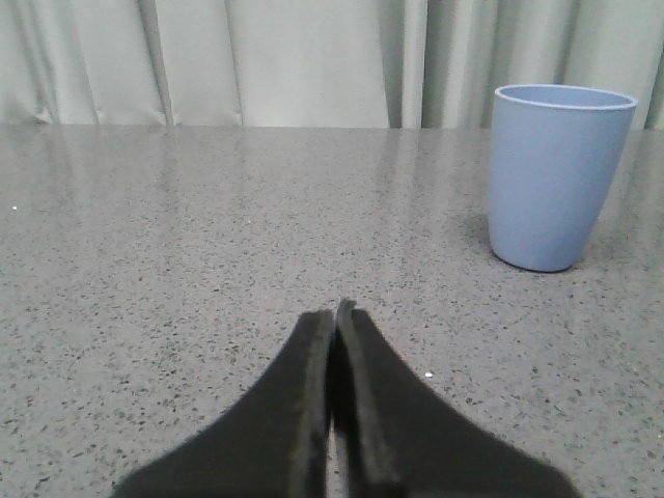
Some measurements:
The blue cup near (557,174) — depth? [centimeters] Around 28.6 cm
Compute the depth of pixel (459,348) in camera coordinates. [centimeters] Around 25.1 cm
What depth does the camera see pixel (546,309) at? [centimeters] Around 28.5 cm
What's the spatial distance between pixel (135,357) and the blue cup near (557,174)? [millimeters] Around 240 mm
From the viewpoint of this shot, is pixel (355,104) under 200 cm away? Yes
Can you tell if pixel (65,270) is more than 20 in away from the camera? No
